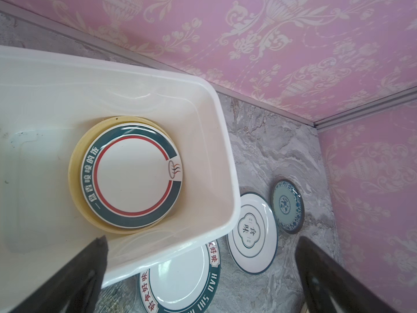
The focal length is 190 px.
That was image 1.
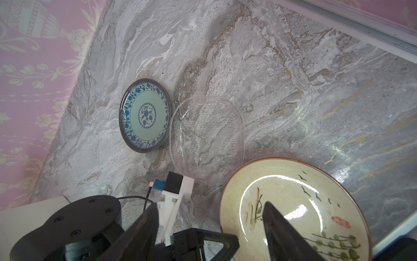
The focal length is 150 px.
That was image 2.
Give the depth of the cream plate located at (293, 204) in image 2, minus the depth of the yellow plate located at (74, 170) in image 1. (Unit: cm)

-9.1

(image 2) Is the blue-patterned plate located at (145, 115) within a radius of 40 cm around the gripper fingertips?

Yep.

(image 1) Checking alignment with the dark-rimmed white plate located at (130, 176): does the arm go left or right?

left

